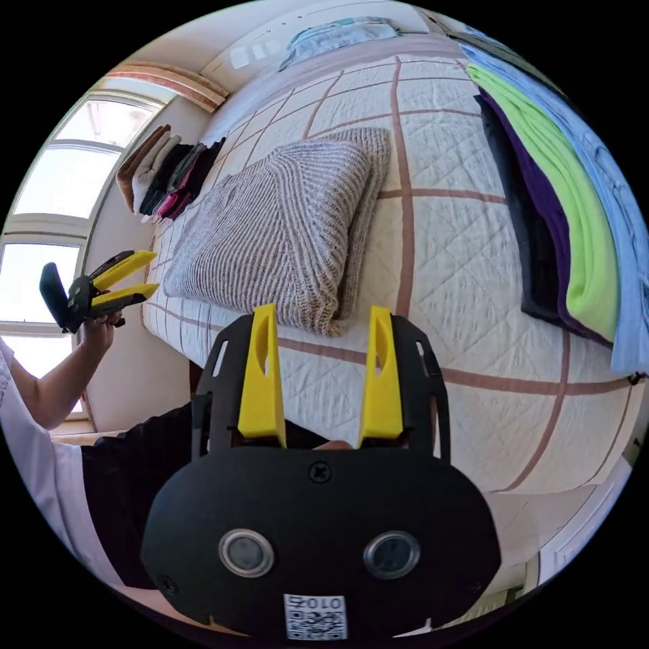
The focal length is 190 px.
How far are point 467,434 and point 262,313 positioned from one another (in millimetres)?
193

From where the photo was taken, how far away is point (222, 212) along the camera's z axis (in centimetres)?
27.7

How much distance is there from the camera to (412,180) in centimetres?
15.3

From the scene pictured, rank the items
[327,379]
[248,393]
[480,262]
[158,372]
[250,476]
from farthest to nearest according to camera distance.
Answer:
1. [158,372]
2. [327,379]
3. [480,262]
4. [248,393]
5. [250,476]

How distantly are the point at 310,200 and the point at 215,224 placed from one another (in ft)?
0.727

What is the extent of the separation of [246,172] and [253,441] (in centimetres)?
44.0

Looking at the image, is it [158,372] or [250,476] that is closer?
[250,476]

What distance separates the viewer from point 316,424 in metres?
0.210

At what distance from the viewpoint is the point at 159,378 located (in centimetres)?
114.4

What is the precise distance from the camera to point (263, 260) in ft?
0.605

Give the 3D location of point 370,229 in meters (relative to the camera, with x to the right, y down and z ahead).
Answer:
(0.046, -0.106, 0.176)

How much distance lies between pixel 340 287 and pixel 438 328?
0.319 ft

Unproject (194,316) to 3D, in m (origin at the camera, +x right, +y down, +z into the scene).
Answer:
(-0.296, -0.036, 0.368)

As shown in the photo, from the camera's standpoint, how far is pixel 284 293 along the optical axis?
0.553 ft

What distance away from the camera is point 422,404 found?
6.7 centimetres

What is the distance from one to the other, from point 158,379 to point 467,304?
5.922 feet

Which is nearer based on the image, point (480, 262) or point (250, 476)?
point (250, 476)

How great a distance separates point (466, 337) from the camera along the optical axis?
13.3 cm

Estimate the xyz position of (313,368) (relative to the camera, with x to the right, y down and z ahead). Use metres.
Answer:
(-0.014, 0.040, 0.209)

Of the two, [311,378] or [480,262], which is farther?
[311,378]

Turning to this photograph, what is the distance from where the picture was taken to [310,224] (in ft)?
0.538

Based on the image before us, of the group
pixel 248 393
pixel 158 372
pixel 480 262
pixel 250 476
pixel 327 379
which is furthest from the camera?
pixel 158 372
